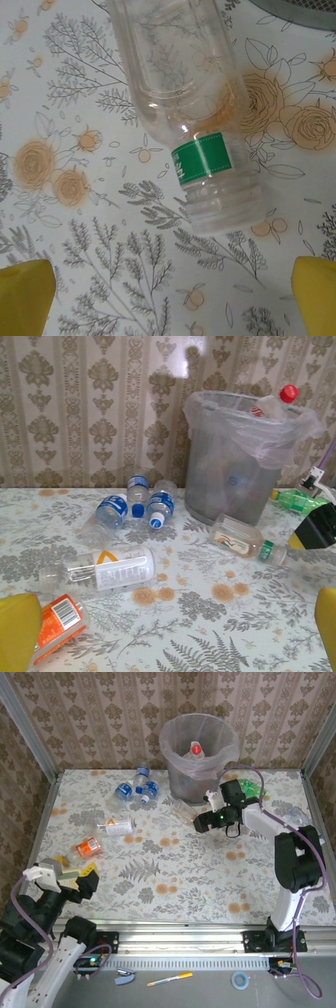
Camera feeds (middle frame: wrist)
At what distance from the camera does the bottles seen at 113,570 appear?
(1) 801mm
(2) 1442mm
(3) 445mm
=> (3)
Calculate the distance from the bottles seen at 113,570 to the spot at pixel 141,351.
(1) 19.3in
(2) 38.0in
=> (1)
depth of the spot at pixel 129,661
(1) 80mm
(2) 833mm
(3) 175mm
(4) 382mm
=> (4)
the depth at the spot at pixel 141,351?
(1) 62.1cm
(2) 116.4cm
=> (1)
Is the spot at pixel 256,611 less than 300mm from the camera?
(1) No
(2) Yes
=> (1)
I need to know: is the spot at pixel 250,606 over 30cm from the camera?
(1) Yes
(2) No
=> (1)
